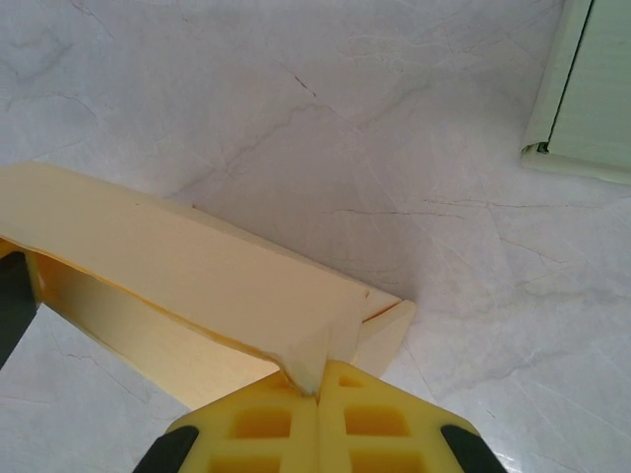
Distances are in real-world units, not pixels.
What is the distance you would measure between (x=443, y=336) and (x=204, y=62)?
0.210 m

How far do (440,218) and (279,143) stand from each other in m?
0.098

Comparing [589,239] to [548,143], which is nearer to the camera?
[548,143]

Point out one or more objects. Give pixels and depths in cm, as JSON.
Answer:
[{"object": "box", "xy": [188, 265], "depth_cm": 10.3}]

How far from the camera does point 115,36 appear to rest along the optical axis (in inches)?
10.31

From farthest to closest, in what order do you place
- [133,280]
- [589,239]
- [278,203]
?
[278,203]
[589,239]
[133,280]

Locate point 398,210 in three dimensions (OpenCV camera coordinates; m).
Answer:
(0.045, -0.014, 0.199)

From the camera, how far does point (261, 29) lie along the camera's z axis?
0.721ft

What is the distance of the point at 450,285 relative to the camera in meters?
0.192

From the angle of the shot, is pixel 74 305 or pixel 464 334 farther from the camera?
pixel 464 334

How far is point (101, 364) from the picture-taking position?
0.968 ft

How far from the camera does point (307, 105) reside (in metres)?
0.213

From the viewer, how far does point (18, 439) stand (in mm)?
344

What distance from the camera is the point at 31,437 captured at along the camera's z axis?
1.105 feet

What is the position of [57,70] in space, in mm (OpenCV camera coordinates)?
(-189, -125, 286)

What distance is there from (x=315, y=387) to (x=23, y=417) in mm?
388

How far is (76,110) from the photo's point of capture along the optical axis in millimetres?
283

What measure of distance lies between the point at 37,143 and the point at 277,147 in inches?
8.37
